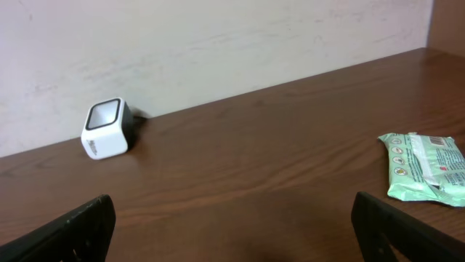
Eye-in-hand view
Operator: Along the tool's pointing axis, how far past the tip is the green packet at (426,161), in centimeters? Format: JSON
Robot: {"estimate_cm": 16.2}
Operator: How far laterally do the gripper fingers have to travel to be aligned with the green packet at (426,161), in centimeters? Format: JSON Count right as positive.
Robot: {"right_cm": 22.8}
